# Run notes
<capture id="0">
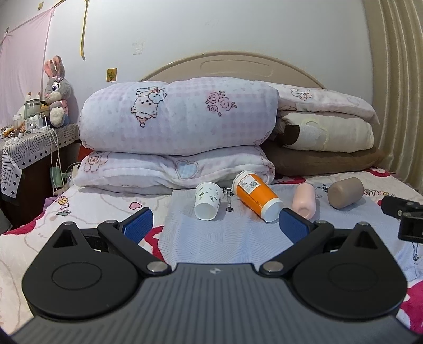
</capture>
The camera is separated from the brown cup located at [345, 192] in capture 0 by 0.433 m.
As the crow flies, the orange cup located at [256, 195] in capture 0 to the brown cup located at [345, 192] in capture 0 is 0.249 m.
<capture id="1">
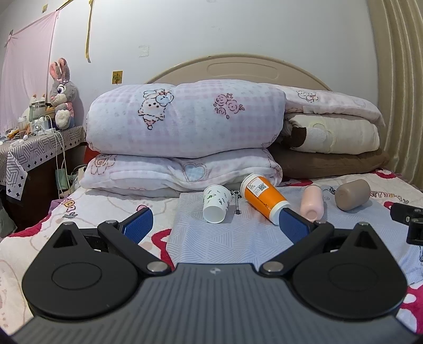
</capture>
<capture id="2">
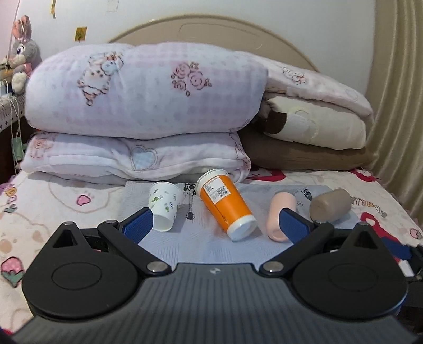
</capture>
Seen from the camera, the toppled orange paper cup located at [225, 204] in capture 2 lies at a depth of 0.360 m.
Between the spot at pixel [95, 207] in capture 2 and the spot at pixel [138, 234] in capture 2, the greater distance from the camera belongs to the spot at pixel [95, 207] in capture 2.
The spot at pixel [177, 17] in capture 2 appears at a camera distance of 0.718 m.
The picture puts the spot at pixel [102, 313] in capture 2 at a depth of 0.035 m.
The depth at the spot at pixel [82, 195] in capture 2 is 0.408 m.
